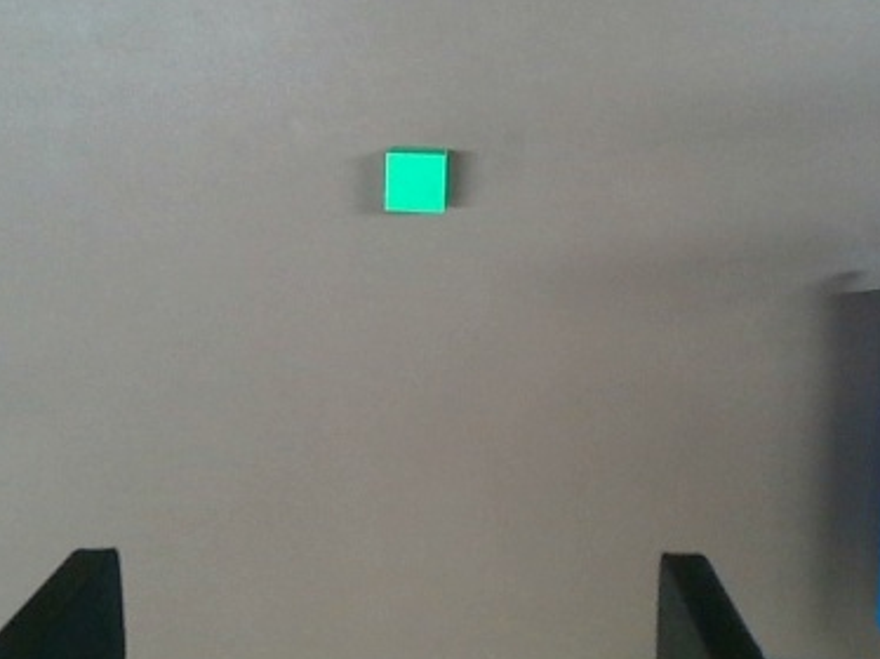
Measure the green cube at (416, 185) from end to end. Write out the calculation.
True size ≈ 4.0 cm
Edge pixels: (416, 149), (416, 212)
Size in the image = 212 - 149 = 63 px
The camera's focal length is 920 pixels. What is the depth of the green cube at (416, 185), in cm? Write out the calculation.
Depth = focal length · true size / size in the image = 920 · 4.0 / 63 = 58.4 cm
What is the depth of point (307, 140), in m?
0.58
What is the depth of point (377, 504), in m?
0.63
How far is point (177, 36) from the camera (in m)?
0.57
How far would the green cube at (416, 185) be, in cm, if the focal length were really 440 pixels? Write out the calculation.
Depth = focal length · true size / size in the image = 440 · 4.0 / 63 = 27.9 cm
